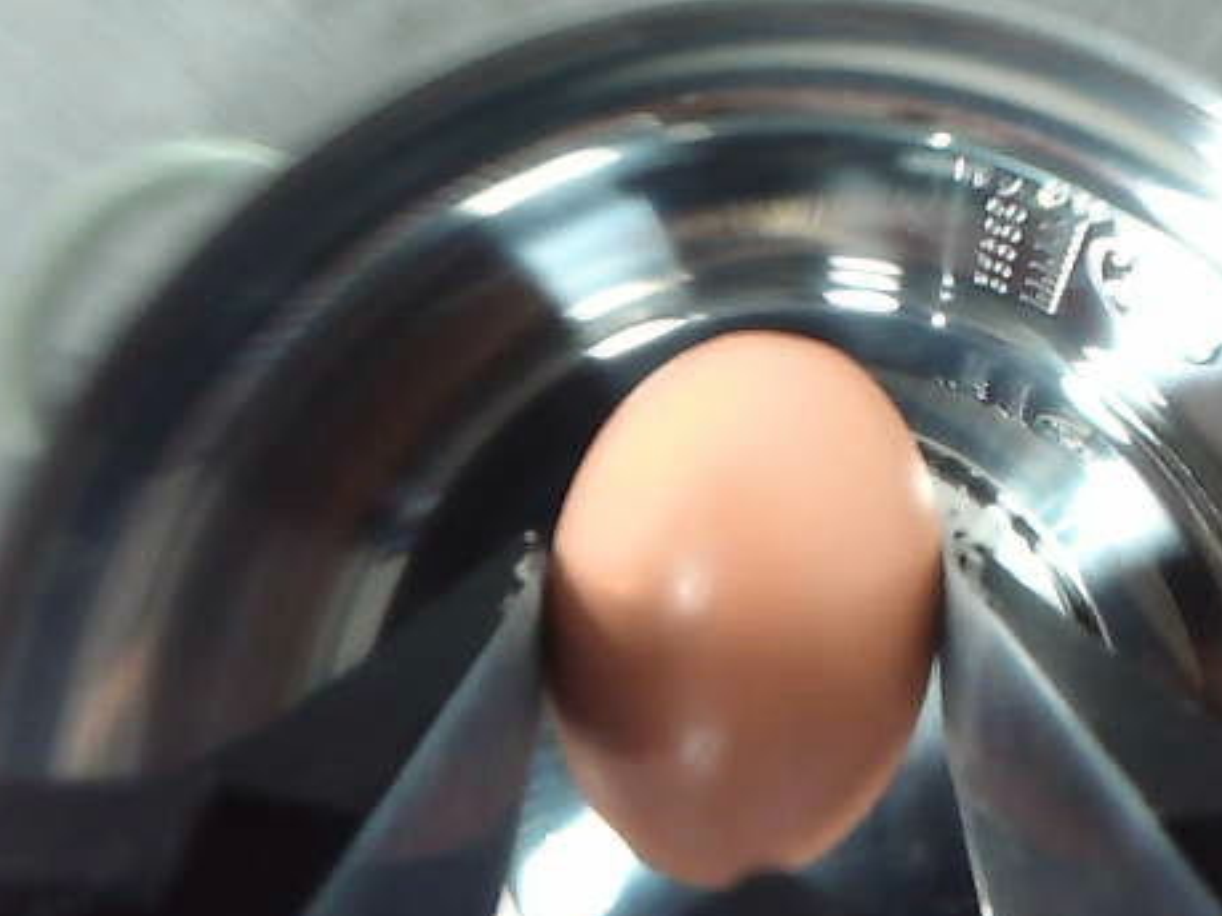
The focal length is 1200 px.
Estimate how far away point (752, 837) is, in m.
0.113
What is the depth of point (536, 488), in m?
0.233
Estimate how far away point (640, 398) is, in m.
0.129
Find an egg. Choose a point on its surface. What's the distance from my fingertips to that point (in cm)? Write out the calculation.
Where the fingertips would meet: pixel (757, 566), depth ~ 13.4 cm
Egg: pixel (744, 603), depth ~ 11.0 cm
Forward = object depth - fingertip depth = 11.0 - 13.4 = -2.4 cm
Right of the fingertips ~ -0.1 cm
Down from the fingertips ~ -0.1 cm
Straight-line distance = sqrt(forward**2 + right**2 + down**2) = sqrt((-2.4)**2 + (-0.1)**2 + (-0.1)**2) = 2.4 cm
